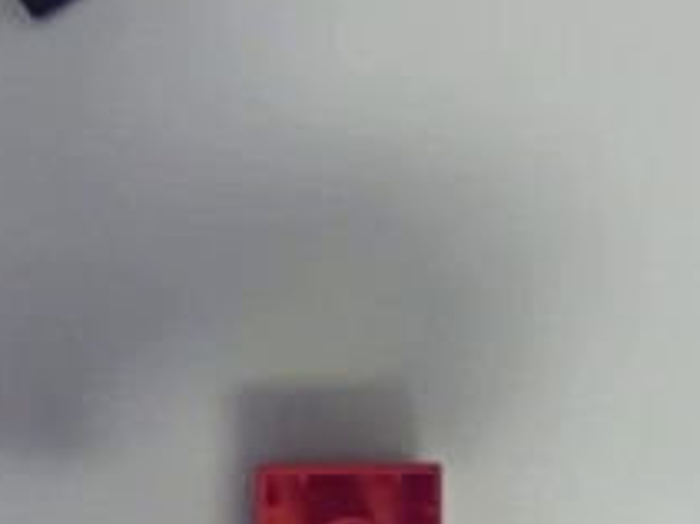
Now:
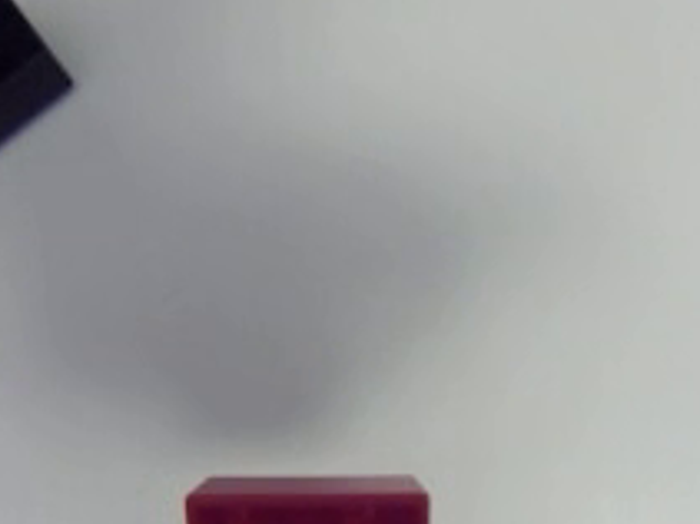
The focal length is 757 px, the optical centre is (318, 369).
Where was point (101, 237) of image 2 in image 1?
[179, 105]
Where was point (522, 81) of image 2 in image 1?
out of view
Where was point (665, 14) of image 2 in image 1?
out of view
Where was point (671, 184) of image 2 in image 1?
out of view
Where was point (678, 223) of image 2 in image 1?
out of view
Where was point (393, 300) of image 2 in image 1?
[510, 181]
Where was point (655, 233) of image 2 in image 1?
out of view
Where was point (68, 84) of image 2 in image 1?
out of view
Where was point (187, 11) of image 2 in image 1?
out of view
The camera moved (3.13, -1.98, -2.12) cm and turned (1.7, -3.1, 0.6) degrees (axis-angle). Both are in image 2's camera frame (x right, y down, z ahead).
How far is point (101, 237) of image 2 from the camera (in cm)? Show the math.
Match in image 1: (179, 105)
Lens distortion: too large to triangulate
Depth by eye ≈ 17.9 cm
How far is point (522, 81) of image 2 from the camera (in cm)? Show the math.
Match in image 1: out of view, so can't triangulate
Depth by eye ≈ 17.7 cm
